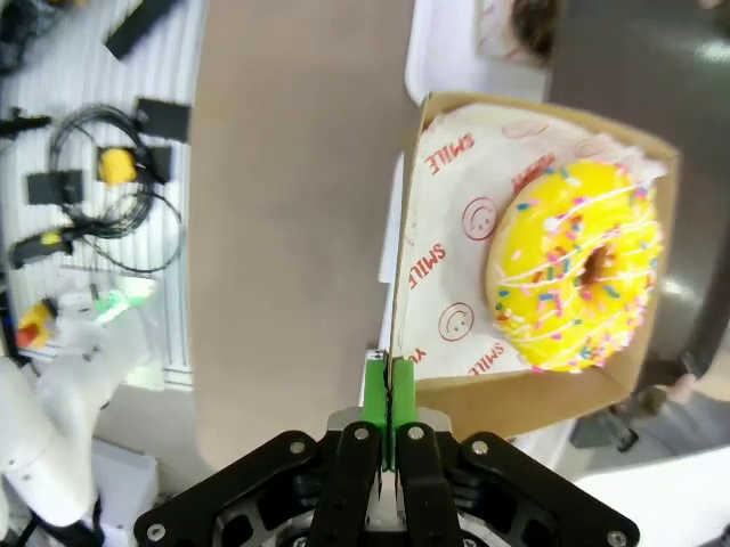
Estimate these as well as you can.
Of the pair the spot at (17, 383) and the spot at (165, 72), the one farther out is the spot at (165, 72).
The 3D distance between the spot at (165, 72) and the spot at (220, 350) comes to 44.9 cm.
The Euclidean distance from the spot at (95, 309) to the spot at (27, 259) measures 19.9 cm.
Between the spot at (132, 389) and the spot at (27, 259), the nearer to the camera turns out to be the spot at (27, 259).
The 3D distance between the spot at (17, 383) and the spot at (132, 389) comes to 150.2 cm.
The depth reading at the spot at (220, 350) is 55.8 cm.
